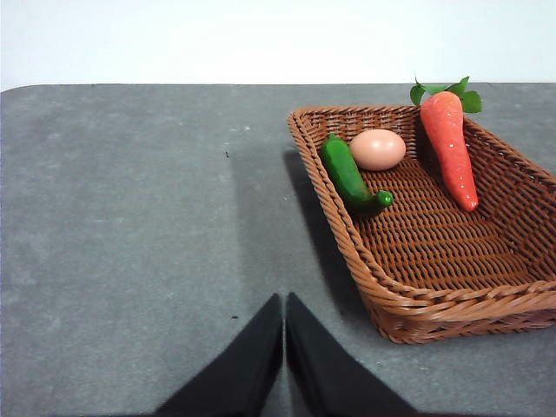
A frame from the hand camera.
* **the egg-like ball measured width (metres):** 0.059
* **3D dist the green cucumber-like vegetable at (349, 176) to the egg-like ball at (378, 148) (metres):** 0.071
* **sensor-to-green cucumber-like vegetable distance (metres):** 0.361
